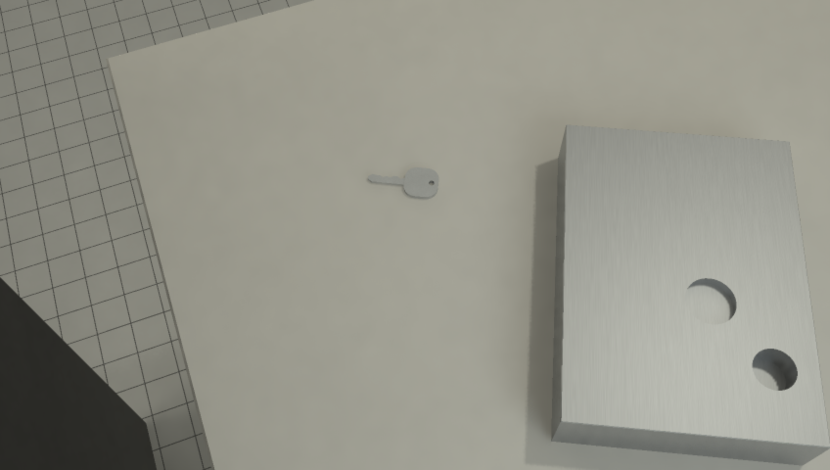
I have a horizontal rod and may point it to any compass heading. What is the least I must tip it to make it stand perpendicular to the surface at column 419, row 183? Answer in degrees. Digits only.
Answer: 90
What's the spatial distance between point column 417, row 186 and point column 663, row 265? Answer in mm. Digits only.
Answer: 179
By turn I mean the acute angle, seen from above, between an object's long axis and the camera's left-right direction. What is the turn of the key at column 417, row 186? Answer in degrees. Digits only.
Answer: 7
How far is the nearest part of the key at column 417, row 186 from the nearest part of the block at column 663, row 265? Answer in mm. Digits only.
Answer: 85
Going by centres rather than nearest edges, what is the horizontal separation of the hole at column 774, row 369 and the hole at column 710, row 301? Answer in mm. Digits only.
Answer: 53
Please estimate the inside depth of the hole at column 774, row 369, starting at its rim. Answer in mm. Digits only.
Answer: 18
